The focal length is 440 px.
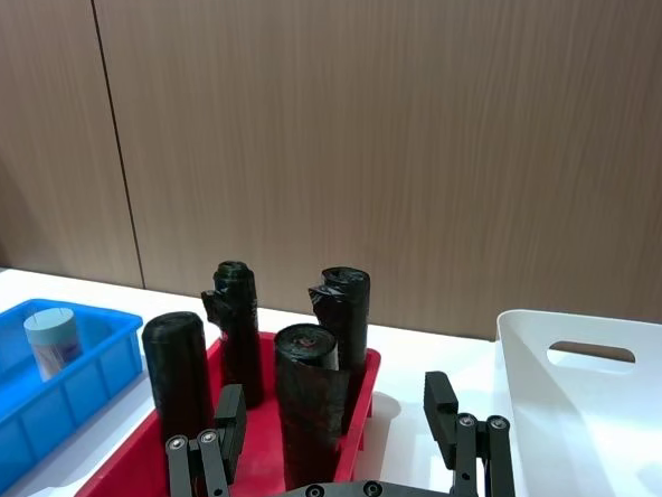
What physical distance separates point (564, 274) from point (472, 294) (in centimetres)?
11.3

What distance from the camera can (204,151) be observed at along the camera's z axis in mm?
634

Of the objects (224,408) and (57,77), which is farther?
(57,77)

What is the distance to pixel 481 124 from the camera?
516mm

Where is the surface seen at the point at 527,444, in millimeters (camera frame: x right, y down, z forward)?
(193, 193, 429)

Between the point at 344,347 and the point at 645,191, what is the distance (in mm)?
378

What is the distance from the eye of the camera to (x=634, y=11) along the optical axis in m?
0.439

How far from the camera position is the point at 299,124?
580 mm

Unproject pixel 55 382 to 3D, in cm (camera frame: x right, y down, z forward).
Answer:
(-26.1, 12.7, 40.8)

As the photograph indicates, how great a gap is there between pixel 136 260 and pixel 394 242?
0.439 metres

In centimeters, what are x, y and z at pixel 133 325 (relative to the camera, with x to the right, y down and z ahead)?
(-23.1, 9.0, 50.8)

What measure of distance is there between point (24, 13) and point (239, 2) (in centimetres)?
34.9

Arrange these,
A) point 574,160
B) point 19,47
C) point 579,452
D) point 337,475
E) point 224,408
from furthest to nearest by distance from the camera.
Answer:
point 19,47 > point 574,160 > point 579,452 > point 337,475 > point 224,408

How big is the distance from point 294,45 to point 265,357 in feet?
1.242

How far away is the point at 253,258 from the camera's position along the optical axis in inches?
26.47

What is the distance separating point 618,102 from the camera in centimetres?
46.9

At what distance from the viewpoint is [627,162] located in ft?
1.592

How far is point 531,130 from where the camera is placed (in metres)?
0.502

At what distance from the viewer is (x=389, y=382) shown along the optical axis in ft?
1.724

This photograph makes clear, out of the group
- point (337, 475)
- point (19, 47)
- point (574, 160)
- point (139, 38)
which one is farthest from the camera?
point (19, 47)

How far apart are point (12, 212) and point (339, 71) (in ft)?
2.142

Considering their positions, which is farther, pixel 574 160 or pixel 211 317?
pixel 574 160

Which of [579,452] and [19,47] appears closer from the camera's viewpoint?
[579,452]
